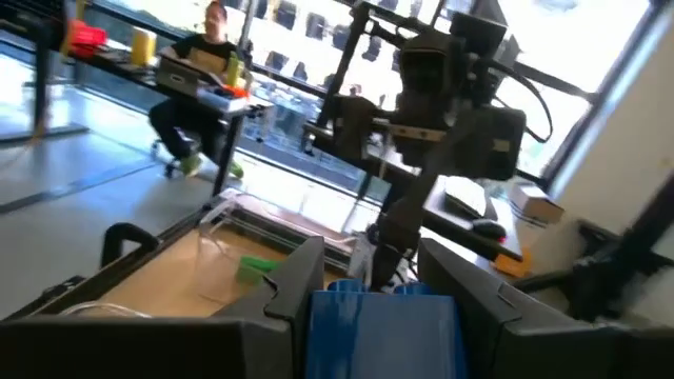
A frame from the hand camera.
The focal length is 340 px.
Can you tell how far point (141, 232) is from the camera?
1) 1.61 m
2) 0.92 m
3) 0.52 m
3
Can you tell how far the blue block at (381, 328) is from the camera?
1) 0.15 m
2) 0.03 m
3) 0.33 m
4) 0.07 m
4
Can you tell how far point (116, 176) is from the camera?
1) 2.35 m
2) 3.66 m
1
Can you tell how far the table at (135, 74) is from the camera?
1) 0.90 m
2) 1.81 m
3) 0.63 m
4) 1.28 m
2
